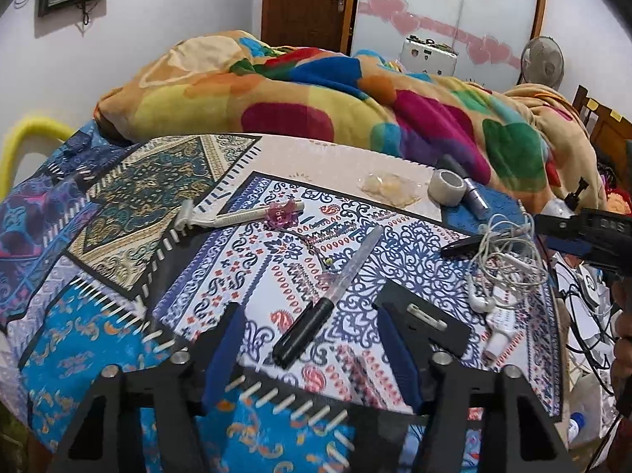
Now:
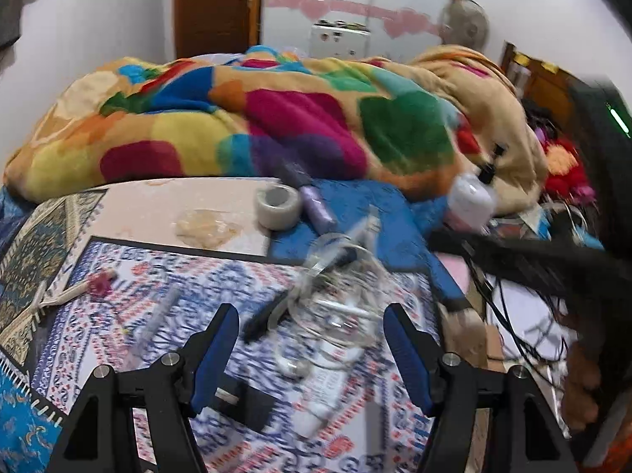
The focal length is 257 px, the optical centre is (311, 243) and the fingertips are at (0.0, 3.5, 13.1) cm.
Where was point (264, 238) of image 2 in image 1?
[438, 209]
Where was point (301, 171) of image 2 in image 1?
[459, 165]
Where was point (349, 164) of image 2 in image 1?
[479, 172]
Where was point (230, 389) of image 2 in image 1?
[439, 318]
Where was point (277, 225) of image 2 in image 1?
[449, 201]
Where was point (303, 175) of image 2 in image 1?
[461, 168]
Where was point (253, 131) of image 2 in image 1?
[401, 125]
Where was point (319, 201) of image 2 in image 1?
[476, 191]
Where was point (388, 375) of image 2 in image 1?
[529, 324]
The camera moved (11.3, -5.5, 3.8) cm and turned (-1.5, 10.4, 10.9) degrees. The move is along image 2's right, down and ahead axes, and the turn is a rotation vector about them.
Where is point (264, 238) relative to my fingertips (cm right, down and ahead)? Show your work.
In image 1: (438, 209)
Lens distortion: too large to triangulate
Estimated depth ~ 21.2 cm
Right of the camera = (x - centre x) * depth / focal length = (264 - 311) * 21.2 / 257 = -3.9 cm
Down from the camera = (y - centre y) * depth / focal length = (238 - 243) * 21.2 / 257 = -0.4 cm
Offset = (right, down, depth) - fingertips = (-3.9, -0.4, 21.2) - (0.0, 3.5, 13.1) = (-3.9, -3.9, 8.1) cm
Between the fingers? no
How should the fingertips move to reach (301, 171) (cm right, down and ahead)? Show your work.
In image 1: (459, 165)
Lens distortion: too large to triangulate
Estimated depth ~ 23.6 cm
Right of the camera = (x - centre x) * depth / focal length = (301 - 311) * 23.6 / 257 = -0.9 cm
Down from the camera = (y - centre y) * depth / focal length = (171 - 243) * 23.6 / 257 = -6.6 cm
Offset = (right, down, depth) - fingertips = (-0.9, -6.6, 23.6) - (0.0, 3.5, 13.1) = (-0.9, -10.1, 10.5) cm
Between the fingers? no
